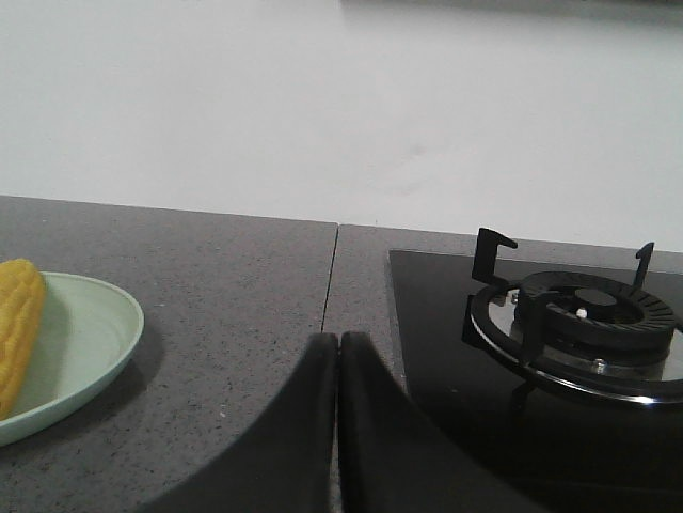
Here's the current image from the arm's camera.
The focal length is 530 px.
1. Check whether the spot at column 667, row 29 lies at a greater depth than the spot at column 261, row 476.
Yes.
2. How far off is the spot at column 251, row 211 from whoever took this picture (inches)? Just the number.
27.0
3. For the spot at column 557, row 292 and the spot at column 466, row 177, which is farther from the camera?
spot at column 466, row 177
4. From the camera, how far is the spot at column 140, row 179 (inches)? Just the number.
26.7
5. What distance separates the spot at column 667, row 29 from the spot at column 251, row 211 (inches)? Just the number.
20.9
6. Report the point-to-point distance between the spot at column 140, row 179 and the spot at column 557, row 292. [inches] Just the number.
20.2
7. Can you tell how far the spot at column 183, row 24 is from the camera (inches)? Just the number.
24.3
